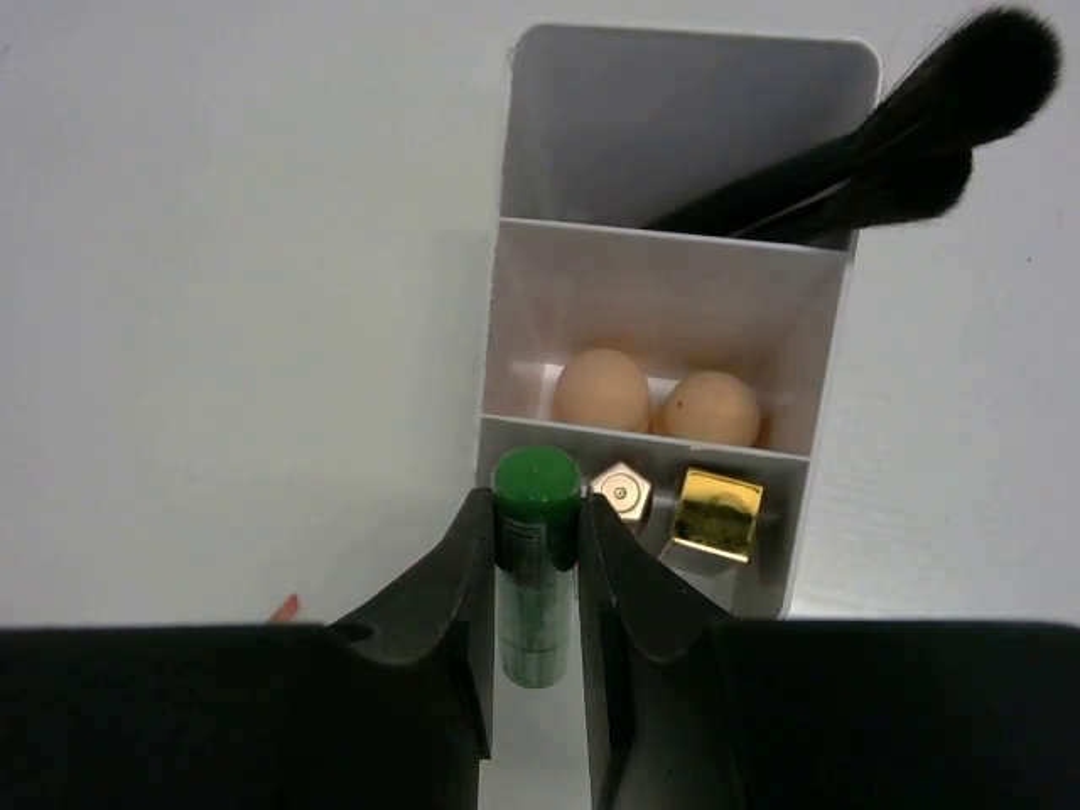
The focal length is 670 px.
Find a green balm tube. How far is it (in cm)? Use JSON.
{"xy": [534, 480], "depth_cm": 12.8}
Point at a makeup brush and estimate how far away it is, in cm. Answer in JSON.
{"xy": [920, 189], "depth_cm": 14.1}
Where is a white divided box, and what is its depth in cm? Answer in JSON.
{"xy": [631, 118], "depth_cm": 19.8}
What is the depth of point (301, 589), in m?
0.27
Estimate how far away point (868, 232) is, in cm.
29.3
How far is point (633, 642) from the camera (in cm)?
7.1
